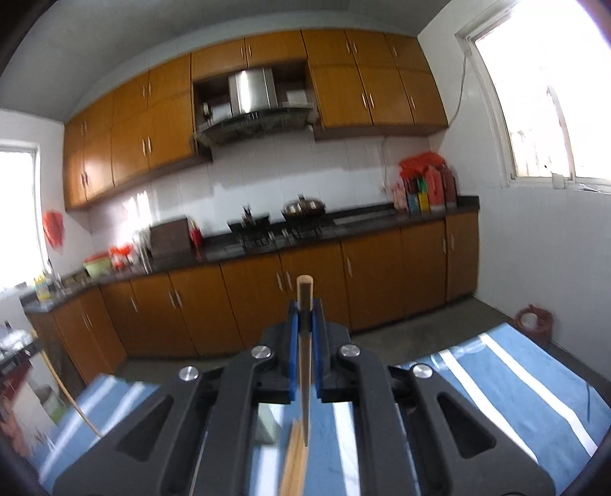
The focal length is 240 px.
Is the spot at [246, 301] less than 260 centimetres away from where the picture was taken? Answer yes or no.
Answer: yes
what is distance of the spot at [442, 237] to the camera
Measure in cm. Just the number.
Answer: 146
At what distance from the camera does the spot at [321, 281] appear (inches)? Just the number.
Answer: 57
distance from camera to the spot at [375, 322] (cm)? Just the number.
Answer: 155
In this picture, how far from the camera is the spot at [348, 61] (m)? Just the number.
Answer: 1.36
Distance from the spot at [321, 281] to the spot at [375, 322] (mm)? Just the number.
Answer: 515
